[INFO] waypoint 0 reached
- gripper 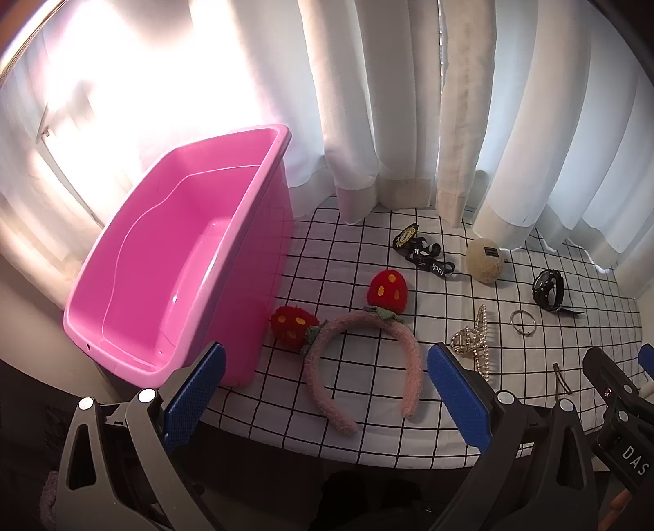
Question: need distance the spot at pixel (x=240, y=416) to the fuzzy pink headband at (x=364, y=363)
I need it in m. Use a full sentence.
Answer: The estimated distance from the fuzzy pink headband at (x=364, y=363) to the spot at pixel (x=240, y=416) is 0.182 m.

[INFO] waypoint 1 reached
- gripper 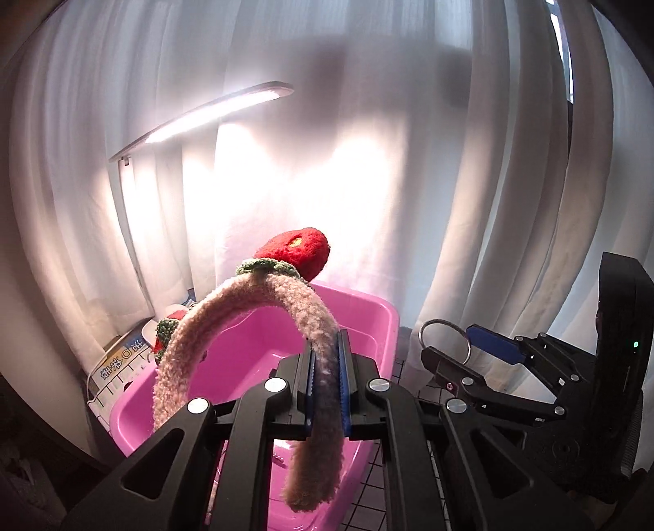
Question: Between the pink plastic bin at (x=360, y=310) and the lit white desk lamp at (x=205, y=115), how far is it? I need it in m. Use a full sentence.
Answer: In the real scene, the lit white desk lamp at (x=205, y=115) and the pink plastic bin at (x=360, y=310) are separated by 0.344 m, point to point.

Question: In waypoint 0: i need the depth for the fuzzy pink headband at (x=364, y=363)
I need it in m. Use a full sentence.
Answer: Measured from the camera, the fuzzy pink headband at (x=364, y=363) is 0.311 m away.

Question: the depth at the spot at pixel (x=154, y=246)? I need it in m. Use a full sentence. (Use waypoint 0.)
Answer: Looking through the camera, the spot at pixel (x=154, y=246) is about 0.351 m away.

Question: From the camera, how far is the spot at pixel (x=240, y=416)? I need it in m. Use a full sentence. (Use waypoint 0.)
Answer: The picture puts the spot at pixel (x=240, y=416) at a depth of 0.281 m.

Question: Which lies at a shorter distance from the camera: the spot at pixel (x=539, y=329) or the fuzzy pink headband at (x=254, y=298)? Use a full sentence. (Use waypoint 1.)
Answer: Looking at the spot at pixel (x=539, y=329) and the fuzzy pink headband at (x=254, y=298), what sits nearer the lens is the fuzzy pink headband at (x=254, y=298).

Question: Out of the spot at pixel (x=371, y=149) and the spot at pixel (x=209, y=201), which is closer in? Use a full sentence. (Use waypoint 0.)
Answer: The nearer to the camera, of the spot at pixel (x=371, y=149) and the spot at pixel (x=209, y=201), is the spot at pixel (x=371, y=149).

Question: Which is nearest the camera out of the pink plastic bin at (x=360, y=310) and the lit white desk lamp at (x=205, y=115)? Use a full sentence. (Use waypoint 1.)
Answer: In the comparison between the pink plastic bin at (x=360, y=310) and the lit white desk lamp at (x=205, y=115), the closer to the camera is the lit white desk lamp.

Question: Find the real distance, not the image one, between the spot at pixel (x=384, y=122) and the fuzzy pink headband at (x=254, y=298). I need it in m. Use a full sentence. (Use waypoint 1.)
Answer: The straight-line distance between the spot at pixel (x=384, y=122) and the fuzzy pink headband at (x=254, y=298) is 0.243 m.

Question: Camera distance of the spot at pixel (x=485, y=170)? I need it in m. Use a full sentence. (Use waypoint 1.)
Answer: The spot at pixel (x=485, y=170) has a depth from the camera of 0.229 m.

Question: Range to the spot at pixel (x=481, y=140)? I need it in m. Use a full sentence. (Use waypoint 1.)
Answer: Looking through the camera, the spot at pixel (x=481, y=140) is about 0.219 m away.

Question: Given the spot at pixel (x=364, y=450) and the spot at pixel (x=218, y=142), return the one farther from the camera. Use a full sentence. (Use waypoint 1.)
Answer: In terms of distance to the camera, between the spot at pixel (x=364, y=450) and the spot at pixel (x=218, y=142) the larger belongs to the spot at pixel (x=218, y=142).

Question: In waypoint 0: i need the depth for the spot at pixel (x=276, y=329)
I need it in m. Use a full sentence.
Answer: The spot at pixel (x=276, y=329) is at a depth of 0.318 m.

